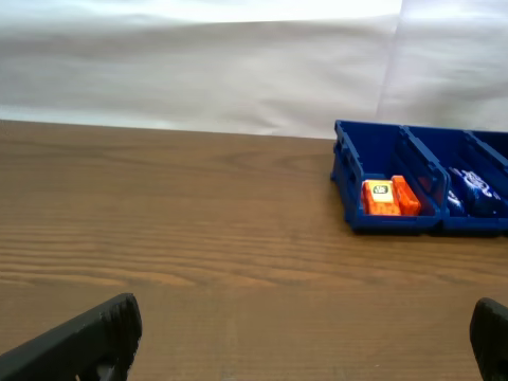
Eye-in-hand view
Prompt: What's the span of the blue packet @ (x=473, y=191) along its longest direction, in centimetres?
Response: 8.7

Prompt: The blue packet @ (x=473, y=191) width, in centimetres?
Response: 3.6

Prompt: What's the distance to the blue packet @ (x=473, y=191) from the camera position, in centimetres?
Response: 40.9

